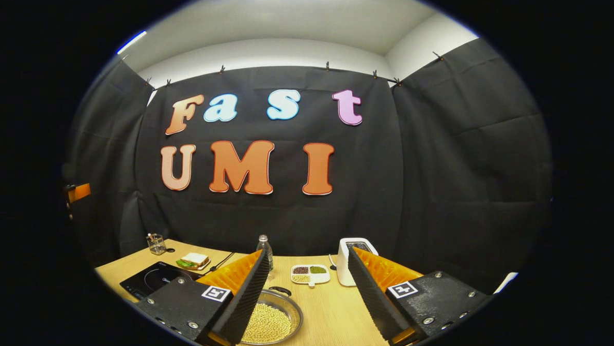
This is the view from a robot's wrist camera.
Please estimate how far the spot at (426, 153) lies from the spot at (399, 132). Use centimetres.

Somewhere around 27.4 centimetres.

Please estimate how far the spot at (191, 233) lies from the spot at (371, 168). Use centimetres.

Somewhere around 112.4 centimetres.

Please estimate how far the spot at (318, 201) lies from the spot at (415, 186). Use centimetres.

Somewhere around 57.5 centimetres.

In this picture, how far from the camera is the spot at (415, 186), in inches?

Its depth is about 32.2 inches.

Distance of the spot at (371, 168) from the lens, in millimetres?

About 904 millimetres from the camera.

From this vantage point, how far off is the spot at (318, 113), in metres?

Approximately 0.899 metres.

